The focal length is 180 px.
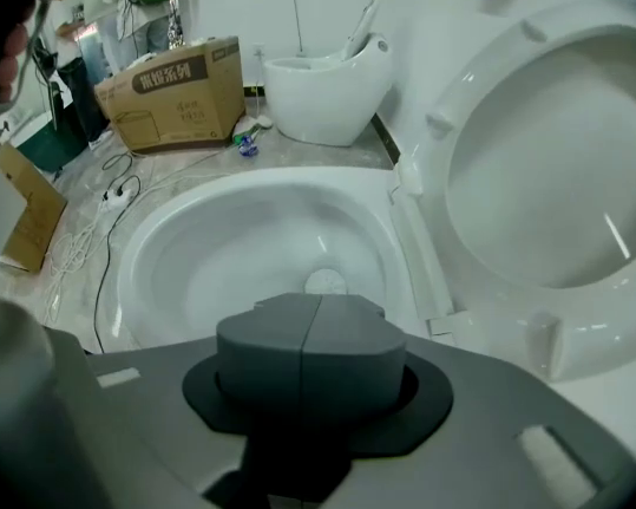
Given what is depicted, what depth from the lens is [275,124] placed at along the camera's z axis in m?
0.907

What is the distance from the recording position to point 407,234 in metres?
0.239

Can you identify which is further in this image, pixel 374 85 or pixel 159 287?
pixel 374 85

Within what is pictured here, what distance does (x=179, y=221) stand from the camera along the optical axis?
23.9 cm

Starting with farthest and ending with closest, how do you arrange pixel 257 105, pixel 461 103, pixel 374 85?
1. pixel 257 105
2. pixel 374 85
3. pixel 461 103

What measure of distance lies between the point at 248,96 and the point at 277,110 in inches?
33.04

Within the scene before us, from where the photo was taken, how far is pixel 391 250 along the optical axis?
0.864 feet

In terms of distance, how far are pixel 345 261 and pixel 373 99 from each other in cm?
82.5

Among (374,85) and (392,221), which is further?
(374,85)

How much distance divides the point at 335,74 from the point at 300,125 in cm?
33.5

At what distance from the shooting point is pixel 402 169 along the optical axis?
0.814ft

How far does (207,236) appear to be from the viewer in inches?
11.30

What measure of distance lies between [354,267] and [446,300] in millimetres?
225

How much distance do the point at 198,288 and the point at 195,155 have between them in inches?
37.09

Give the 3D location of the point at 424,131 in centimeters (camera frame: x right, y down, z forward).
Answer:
(16.1, -18.3, 20.8)

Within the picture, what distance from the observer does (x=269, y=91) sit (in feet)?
2.267

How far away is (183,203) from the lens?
0.777 ft

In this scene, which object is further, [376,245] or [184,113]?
[184,113]

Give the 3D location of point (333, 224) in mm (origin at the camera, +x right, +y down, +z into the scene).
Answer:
(31, -59, 350)

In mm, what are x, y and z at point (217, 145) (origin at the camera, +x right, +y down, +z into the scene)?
(-580, -611, 833)

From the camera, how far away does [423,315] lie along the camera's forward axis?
0.208m

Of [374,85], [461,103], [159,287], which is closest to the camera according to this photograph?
[461,103]

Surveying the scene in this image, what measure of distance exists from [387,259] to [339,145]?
94.1cm
